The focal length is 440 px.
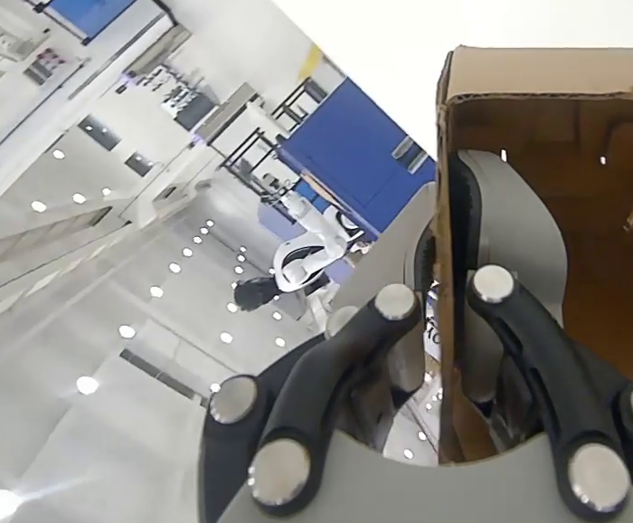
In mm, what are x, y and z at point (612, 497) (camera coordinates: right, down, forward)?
(37, 31, 52)

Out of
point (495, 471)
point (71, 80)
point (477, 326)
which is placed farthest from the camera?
point (71, 80)

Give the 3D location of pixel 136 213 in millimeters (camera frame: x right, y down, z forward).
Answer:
(-2507, -724, 6918)

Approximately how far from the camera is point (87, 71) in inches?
195.12

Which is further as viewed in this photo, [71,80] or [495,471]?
[71,80]

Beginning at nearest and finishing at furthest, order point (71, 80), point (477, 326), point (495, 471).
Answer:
point (495, 471)
point (477, 326)
point (71, 80)

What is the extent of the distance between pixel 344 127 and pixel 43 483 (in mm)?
4368

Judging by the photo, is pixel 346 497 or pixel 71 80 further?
pixel 71 80

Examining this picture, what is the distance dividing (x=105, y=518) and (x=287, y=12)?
474.2cm

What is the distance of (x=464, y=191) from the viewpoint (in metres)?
0.104

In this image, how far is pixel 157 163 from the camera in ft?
21.293

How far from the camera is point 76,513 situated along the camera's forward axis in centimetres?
423.5

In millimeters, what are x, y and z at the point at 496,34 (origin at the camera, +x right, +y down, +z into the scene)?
(141, -177, 294)

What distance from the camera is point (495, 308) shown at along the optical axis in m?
0.077

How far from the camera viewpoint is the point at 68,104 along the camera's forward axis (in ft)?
16.066

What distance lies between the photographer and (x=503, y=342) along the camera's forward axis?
0.252ft

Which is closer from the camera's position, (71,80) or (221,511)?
(221,511)

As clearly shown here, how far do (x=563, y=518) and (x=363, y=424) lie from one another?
3.8 centimetres

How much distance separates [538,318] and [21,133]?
576.5 cm

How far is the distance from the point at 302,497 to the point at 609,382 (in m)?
0.052

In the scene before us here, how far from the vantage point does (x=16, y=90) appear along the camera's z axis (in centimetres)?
476.9

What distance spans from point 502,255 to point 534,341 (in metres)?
0.025

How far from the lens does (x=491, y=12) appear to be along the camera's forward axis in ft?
0.911
